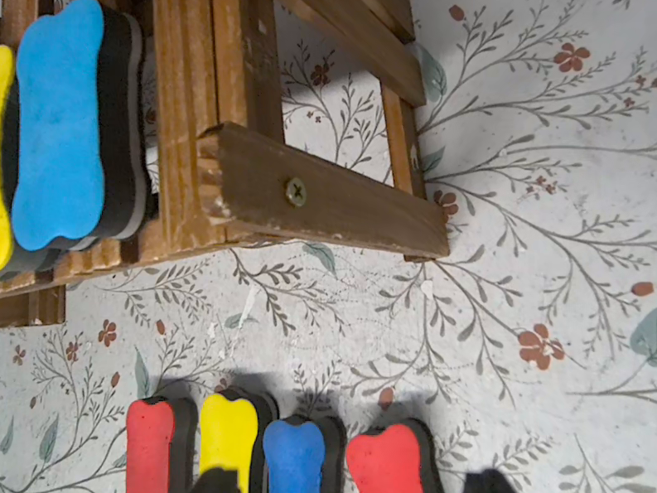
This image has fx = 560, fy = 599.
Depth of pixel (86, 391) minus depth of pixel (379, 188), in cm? 19 centimetres
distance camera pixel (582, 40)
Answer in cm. 26 centimetres
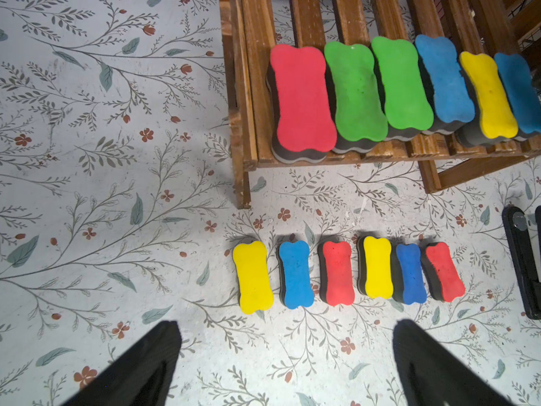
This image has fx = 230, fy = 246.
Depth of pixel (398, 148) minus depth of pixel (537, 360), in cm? -13 centimetres
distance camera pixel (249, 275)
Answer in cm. 26 centimetres
